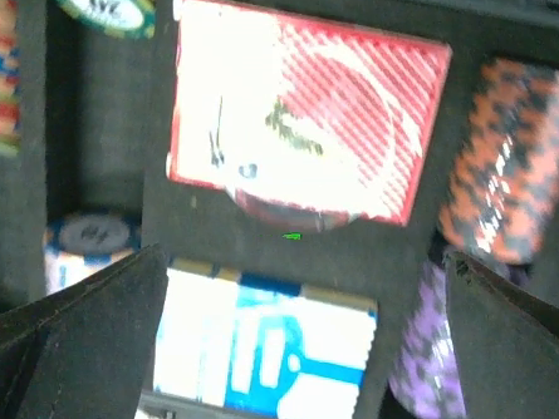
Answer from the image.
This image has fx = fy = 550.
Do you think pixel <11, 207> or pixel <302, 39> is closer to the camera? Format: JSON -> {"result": "pixel <302, 39>"}
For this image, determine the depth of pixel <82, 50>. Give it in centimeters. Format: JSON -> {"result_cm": 22.4}
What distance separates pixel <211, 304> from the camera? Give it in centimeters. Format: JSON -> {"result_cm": 22.9}
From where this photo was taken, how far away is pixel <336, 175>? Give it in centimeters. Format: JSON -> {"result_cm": 19.5}
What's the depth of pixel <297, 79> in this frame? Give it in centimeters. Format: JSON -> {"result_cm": 18.4}
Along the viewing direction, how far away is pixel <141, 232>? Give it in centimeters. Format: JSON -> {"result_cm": 23.1}
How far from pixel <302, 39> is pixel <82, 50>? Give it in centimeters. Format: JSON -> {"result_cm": 9.8}
